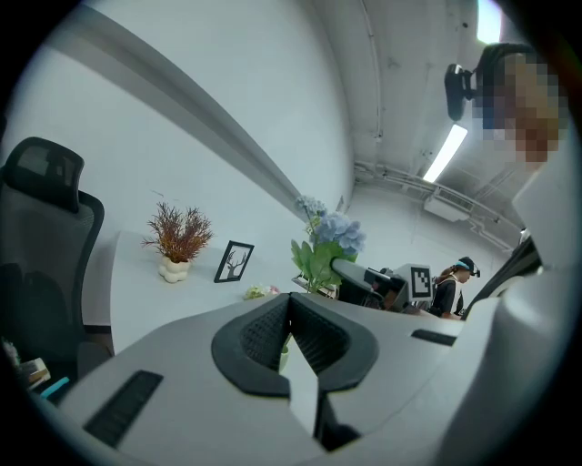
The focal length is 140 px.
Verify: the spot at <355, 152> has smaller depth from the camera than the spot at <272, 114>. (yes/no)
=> No.
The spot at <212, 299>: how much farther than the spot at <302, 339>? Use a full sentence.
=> The spot at <212, 299> is farther from the camera than the spot at <302, 339> by 339 mm.
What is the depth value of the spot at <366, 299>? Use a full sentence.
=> From the lens, the spot at <366, 299> is about 194 mm away.
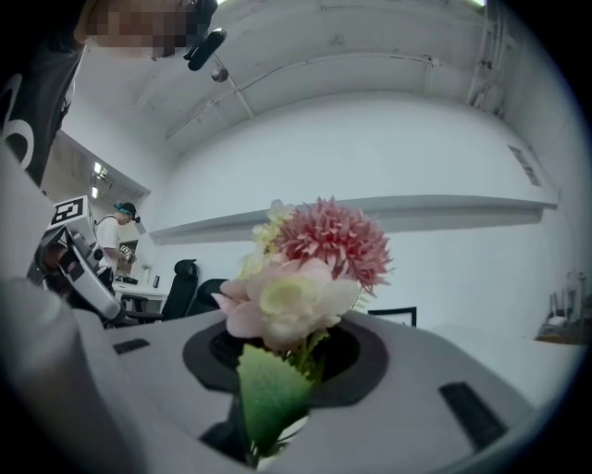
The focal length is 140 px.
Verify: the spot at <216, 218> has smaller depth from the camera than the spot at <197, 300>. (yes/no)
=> No.
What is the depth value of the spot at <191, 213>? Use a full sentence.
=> From the lens, the spot at <191, 213> is about 1196 mm away.
